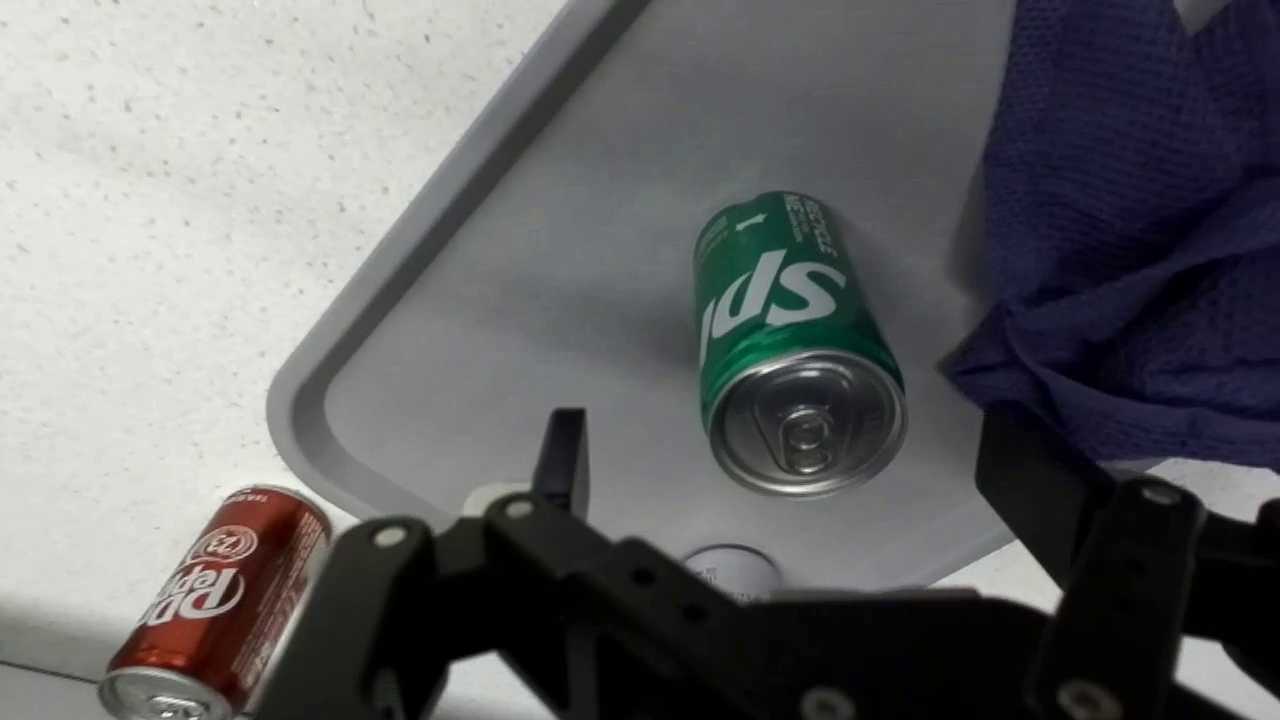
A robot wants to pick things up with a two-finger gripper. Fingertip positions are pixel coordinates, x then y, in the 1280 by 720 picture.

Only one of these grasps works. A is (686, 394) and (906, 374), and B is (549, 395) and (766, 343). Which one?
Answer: A

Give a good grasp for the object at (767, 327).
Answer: [[670, 382], [923, 338]]

